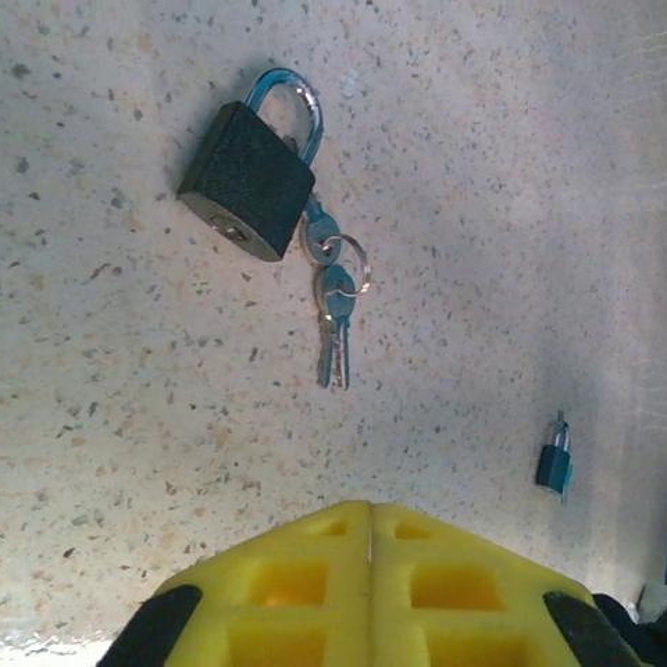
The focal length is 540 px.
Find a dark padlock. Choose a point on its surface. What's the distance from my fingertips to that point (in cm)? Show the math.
Where the fingertips would meet: at (369, 531), depth ≈ 9.3 cm
Dark padlock: at (246, 184), depth ≈ 13.5 cm
Ahead = object depth - fingertip depth = 13.5 - 9.3 = 4.2 cm
Right of the fingertips ≈ -3.0 cm
Down from the fingertips ≈ -7.1 cm
Distance = sqrt(ahead^2 + right^2 + down^2) = sqrt(4.2^2 + (-3.0)^2 + (-7.1)^2) = 8.8 cm
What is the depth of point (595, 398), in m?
0.39
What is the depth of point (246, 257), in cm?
15.0
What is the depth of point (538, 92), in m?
0.29
